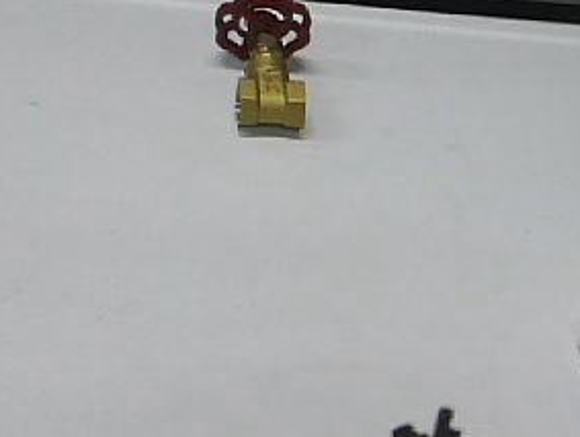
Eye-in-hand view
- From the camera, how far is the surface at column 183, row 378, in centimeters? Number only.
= 41.2
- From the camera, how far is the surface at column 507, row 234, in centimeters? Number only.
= 49.8
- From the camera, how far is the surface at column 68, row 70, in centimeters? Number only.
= 55.3
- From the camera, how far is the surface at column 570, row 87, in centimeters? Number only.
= 60.3
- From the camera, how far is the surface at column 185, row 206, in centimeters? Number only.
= 48.8
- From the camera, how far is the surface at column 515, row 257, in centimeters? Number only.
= 48.7
